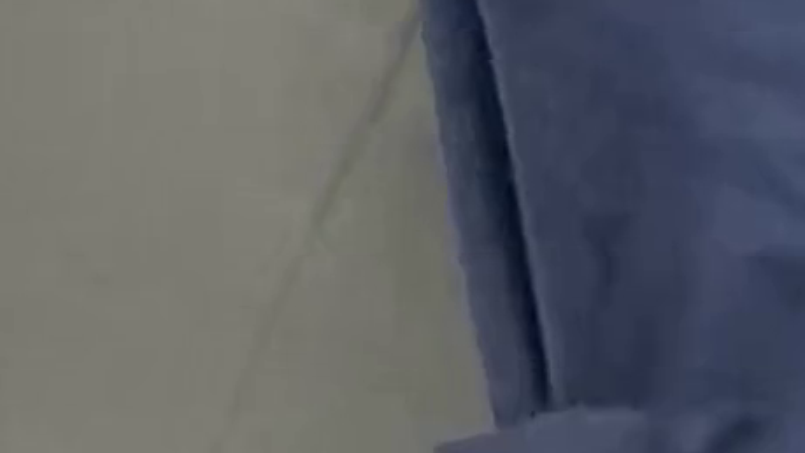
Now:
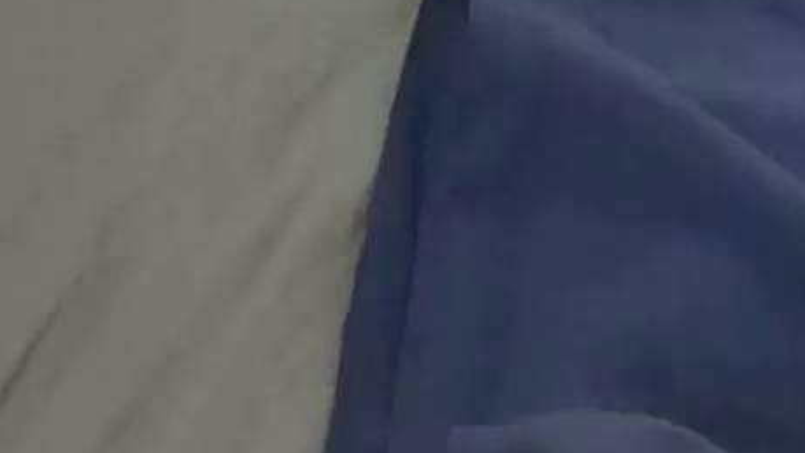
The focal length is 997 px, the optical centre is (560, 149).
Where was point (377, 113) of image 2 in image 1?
out of view
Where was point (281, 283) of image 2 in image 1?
out of view
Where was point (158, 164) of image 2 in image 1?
out of view
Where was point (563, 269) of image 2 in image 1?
out of view
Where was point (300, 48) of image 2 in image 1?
out of view
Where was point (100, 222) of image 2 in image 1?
out of view
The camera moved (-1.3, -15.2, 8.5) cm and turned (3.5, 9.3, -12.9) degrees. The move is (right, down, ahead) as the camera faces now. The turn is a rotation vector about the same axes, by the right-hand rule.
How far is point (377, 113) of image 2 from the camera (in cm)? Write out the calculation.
Same point in image 1: out of view, so can't triangulate
Depth by eye: about 18.9 cm
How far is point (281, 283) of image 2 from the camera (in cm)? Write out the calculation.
Same point in image 1: out of view, so can't triangulate
Depth by eye: about 16.8 cm
